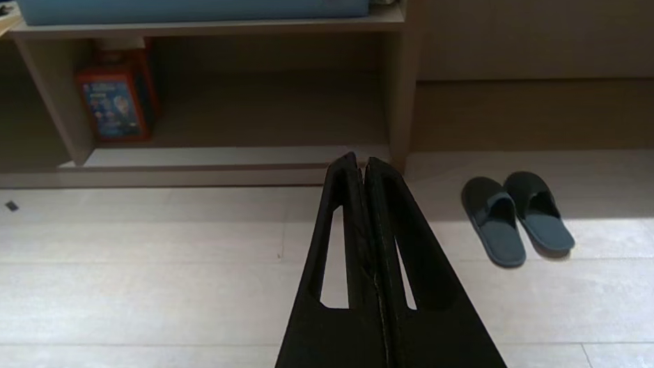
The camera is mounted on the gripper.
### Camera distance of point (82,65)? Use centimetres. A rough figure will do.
Close to 112 centimetres.

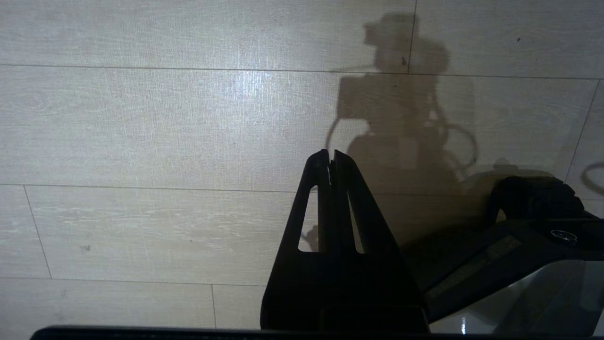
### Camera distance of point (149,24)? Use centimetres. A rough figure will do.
Close to 44 centimetres.

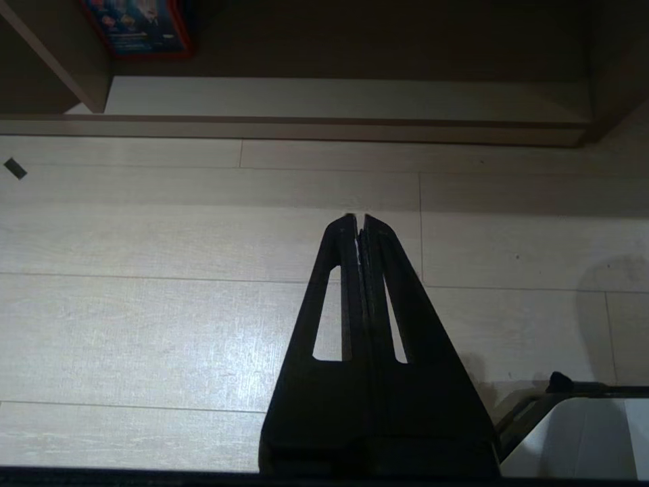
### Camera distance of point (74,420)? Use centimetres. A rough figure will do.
Close to 64 centimetres.

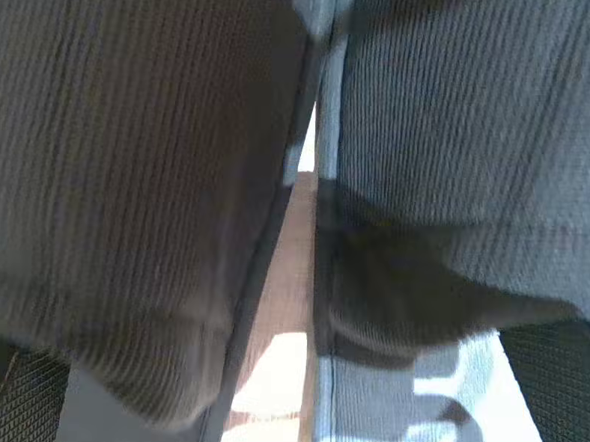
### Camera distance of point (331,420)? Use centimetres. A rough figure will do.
Close to 15 centimetres.

